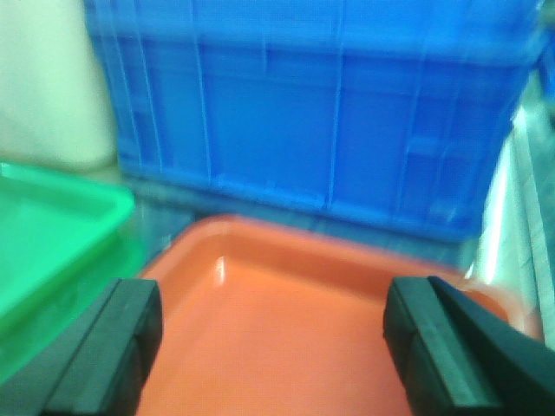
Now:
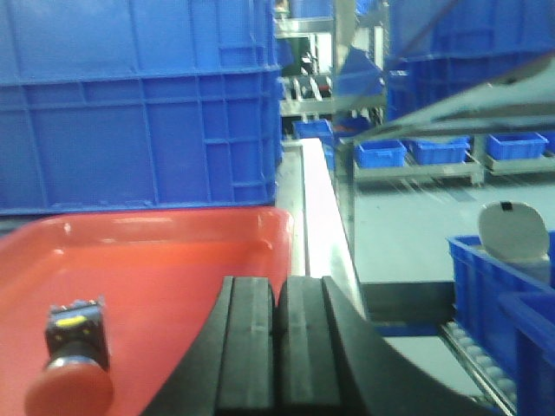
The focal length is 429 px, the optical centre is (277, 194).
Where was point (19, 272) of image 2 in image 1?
[181, 294]
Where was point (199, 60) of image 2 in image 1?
[430, 37]
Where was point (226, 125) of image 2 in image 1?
[446, 132]
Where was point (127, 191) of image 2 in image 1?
[298, 180]
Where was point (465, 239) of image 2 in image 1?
out of view
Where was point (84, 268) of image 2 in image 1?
[248, 305]
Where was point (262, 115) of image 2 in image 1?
[503, 125]
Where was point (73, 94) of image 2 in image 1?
[254, 61]
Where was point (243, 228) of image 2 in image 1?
hidden
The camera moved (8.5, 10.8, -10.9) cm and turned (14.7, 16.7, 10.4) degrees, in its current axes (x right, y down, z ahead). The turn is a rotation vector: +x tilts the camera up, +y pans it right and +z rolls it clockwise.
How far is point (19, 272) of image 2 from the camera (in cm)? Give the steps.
In image 1: (181, 294)
Lens distortion: small
With the camera's turn undone = (181, 294) rotated by (-14.7, -16.7, -10.4) degrees = (53, 475)
Shift in y = 475 - 272 = 203 px
Pixels from centre = 475 - 194 = 281 px
Depth = (focal length * move down - pixels from centre * move ahead) / shift = (429 * 10.8 - 281 * (-10.9)) / 203 = (4633.2 - (-3062.9)) / 203 = 7696.1 / 203 = 37.9 cm
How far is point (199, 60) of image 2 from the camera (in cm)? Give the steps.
In image 1: (430, 37)
Lens distortion: small
With the camera's turn undone = (430, 37) rotated by (-14.7, -16.7, -10.4) degrees = (276, 147)
Shift in y = 147 - 60 = 87 px
Pixels from centre = 147 - 194 = -47 px
Depth = (focal length * move down - pixels from centre * move ahead) / shift = (429 * 10.8 - (-47) * (-10.9)) / 87 = (4633.2 - 512.3) / 87 = 4120.9 / 87 = 47.4 cm
